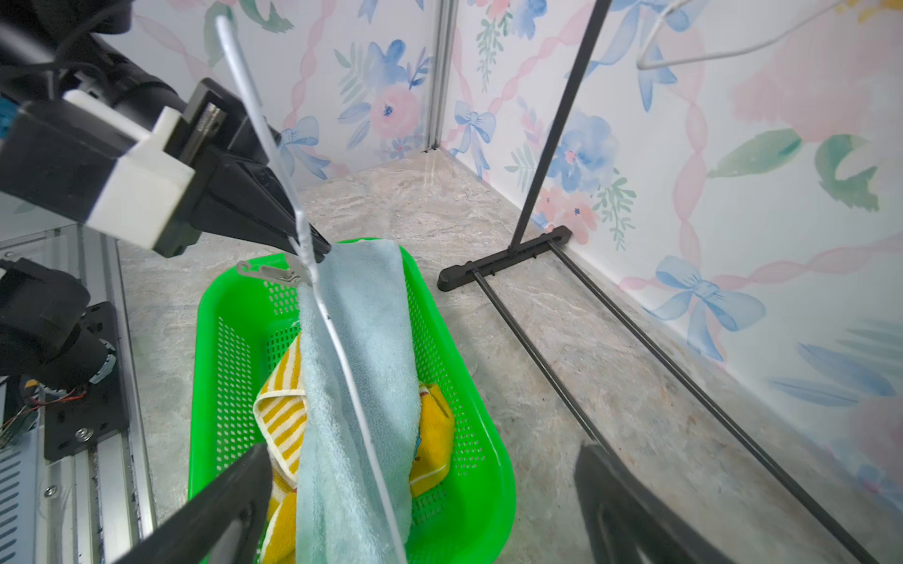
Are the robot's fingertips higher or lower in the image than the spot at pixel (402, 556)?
Higher

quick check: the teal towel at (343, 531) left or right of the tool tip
Left

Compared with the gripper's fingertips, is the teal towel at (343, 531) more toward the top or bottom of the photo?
Bottom

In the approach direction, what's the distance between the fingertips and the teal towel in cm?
Approx. 6.6 centimetres

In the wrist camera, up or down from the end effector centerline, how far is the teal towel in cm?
16.5 centimetres down

